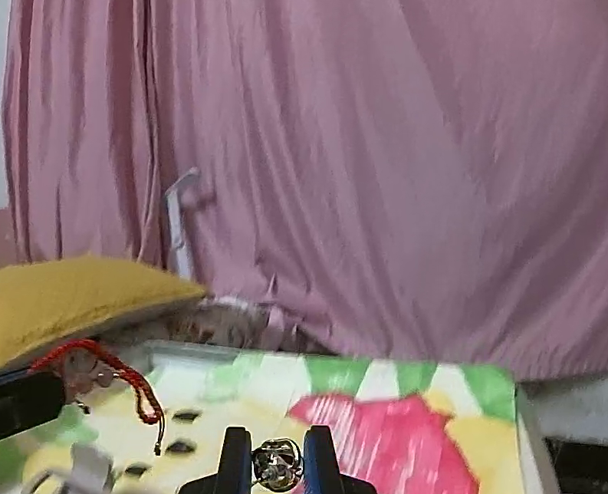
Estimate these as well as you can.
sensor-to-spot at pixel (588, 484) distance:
46.1in.
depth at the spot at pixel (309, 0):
47.8in.
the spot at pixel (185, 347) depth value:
16.8in.
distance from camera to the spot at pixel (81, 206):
66.2in.
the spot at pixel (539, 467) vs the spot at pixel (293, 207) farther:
The spot at pixel (293, 207).
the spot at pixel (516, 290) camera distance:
46.1in.
